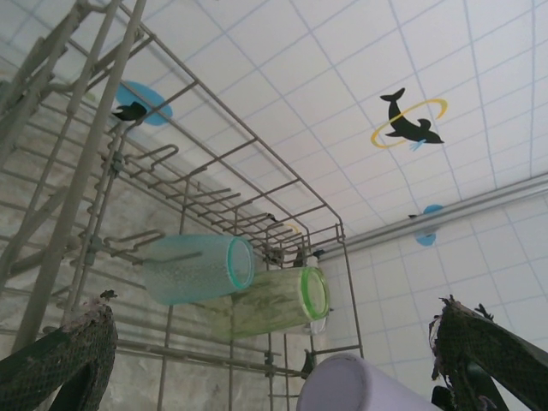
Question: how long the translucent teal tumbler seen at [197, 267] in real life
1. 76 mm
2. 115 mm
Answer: 2.

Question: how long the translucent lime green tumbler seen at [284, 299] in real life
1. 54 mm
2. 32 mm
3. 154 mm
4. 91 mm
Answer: 3.

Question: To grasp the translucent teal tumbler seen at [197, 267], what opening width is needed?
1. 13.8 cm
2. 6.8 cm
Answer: 2.

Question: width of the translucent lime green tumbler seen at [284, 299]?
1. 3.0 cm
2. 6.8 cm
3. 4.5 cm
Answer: 2.

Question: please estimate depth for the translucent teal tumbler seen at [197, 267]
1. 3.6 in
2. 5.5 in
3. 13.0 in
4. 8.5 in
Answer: 3.

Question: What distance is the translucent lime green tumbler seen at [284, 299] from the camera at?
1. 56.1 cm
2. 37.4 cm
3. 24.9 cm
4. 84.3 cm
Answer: 2.

